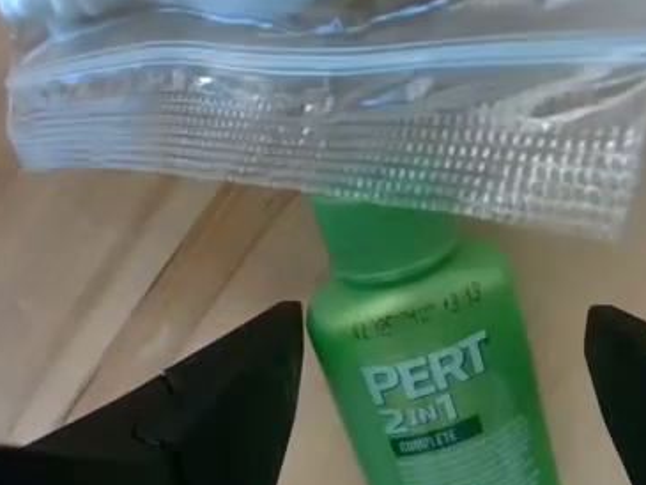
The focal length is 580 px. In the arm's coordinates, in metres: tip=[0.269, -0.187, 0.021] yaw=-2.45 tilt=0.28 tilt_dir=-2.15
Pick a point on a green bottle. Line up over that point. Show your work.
Green bottle: pixel (420, 383)
Spot straight below the gripper: (443, 337)
Gap right in the picture ~ -0.009 m
Gap up in the picture ~ 0.000 m
Picture right, in the arm's axes = (cos(yaw), sin(yaw)) = (cos(-2.45), sin(-2.45)) = (-0.770, -0.638)
Picture up, in the arm's axes = (-sin(yaw), cos(yaw)) = (0.638, -0.770)
Move = gap right * picture right + gap up * picture up = -0.009 * (-0.770, -0.638) + 0.000 * (0.638, -0.770) = (0.007, 0.006) m
Goal = tip + move = (0.269, -0.187) + (0.007, 0.006) = (0.276, -0.181) m
Distance to move = sqrt(0.007**2 + 0.006**2) = 0.009 m
Lined up to begin with (within 0.02 m)? 0.009 < 0.02, so yes
